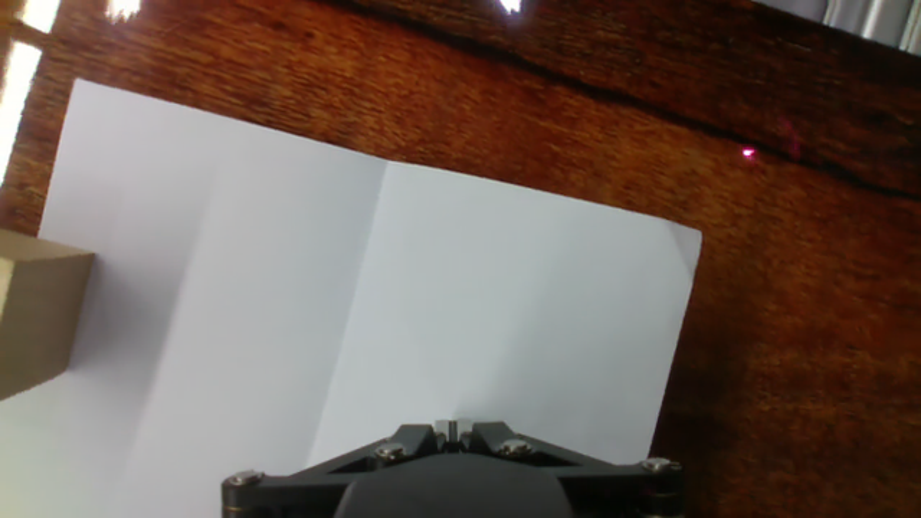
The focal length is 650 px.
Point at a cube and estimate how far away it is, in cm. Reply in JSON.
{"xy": [35, 312], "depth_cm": 27.0}
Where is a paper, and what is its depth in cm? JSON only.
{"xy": [430, 331], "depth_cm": 30.9}
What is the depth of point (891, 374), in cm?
31.4
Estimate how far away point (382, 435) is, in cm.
30.9
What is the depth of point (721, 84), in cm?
30.7
